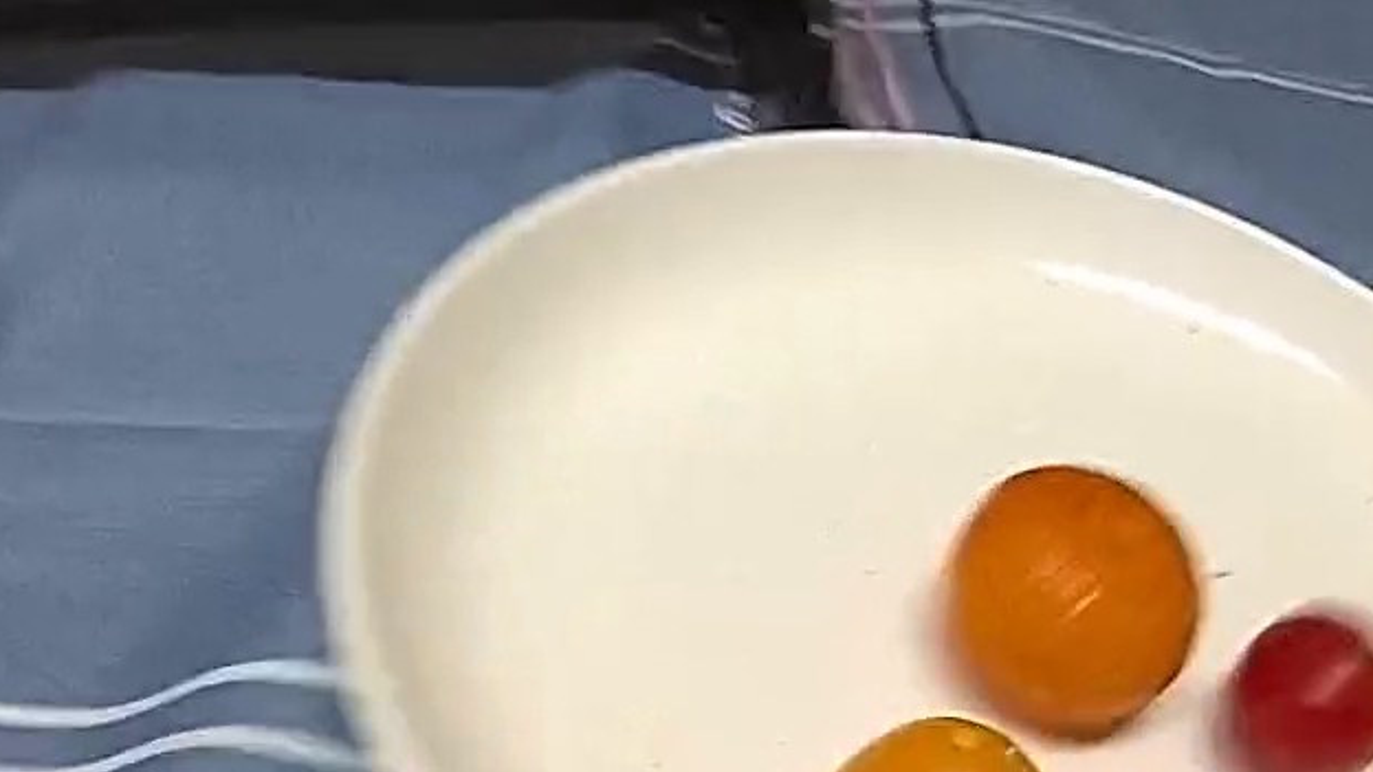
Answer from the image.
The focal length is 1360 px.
Prompt: In a selfie-style mirrored version of this photo, is the small orange at (1070,590) on the left side?
A. no
B. yes
Response: B.

Prompt: Facing the same way as the lens, would the small orange at (1070,590) be off to your left or right?
A. right
B. left
Response: A.

